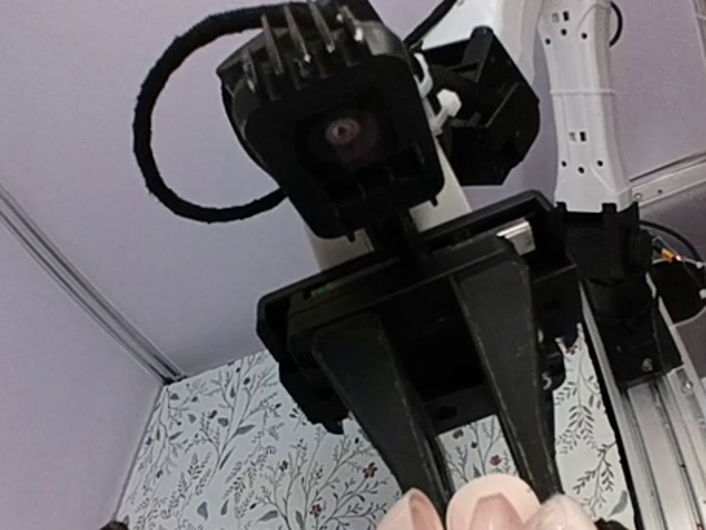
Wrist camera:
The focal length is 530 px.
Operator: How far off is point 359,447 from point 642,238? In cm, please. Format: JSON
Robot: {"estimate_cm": 37.3}
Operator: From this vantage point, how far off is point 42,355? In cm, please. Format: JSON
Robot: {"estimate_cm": 73.0}
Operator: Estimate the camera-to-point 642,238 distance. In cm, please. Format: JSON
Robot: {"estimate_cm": 42.7}
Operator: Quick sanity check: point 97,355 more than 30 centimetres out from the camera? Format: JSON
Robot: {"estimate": true}
